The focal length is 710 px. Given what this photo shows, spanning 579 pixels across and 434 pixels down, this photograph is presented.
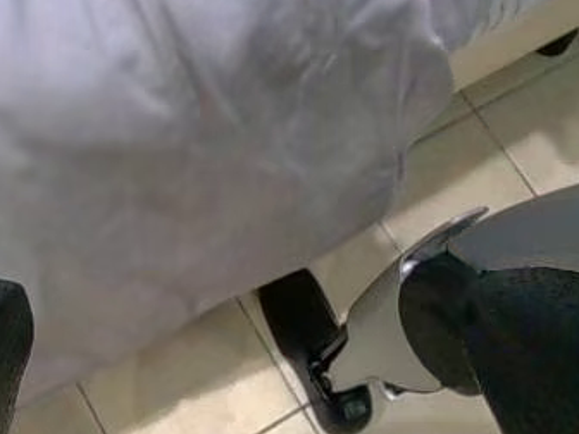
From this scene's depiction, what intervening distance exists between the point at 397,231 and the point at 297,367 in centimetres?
19.7

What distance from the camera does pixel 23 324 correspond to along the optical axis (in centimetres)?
9.7

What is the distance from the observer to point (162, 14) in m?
0.299

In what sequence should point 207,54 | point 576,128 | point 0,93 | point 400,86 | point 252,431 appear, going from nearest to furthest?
point 0,93, point 207,54, point 400,86, point 252,431, point 576,128

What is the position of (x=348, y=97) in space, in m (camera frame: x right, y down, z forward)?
(0.030, -0.061, 0.369)

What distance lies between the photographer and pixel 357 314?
579mm

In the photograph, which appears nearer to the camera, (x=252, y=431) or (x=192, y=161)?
(x=192, y=161)

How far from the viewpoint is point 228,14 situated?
1.038 feet

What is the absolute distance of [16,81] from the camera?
0.897 feet

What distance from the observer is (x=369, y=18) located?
354 millimetres

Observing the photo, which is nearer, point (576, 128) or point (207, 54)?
point (207, 54)

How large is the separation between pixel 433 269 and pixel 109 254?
0.631ft

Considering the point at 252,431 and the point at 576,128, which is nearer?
the point at 252,431

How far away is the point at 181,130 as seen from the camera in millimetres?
335

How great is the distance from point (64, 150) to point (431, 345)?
9.98 inches

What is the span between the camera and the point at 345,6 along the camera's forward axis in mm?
347

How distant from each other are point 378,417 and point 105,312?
409mm

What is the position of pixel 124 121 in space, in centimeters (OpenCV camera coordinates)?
(-7.6, -4.4, 31.8)

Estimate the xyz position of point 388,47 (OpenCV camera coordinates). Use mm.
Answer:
(49, -86, 366)

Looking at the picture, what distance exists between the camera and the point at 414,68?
1.256 feet

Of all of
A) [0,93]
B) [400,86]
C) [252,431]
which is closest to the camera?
[0,93]
